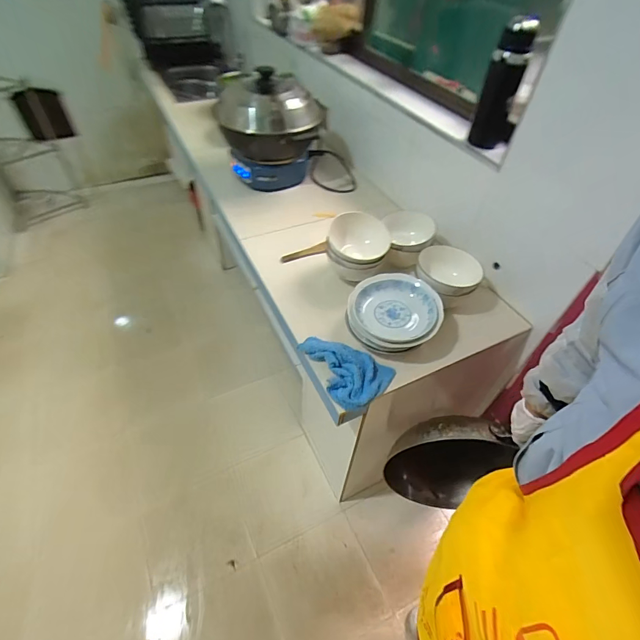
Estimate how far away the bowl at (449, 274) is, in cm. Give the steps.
Edge pixels: (416, 270), (483, 270)
Real size ≈ 16.0 cm
Apparent size = 483 - 416 = 67 px
Focal length ≈ 370 px
Depth = focal length · real size / apparent size = 370 · 16.0 / 67 = 88.4 cm
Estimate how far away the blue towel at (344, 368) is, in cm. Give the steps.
Edge pixels: (299, 344), (382, 393)
Real size ≈ 19.9 cm
Apparent size = √((382 - 299)² + (393 - 344)²) = 96 px
Depth = focal length · real size / apparent size = 370 · 19.9 / 96 = 76.7 cm
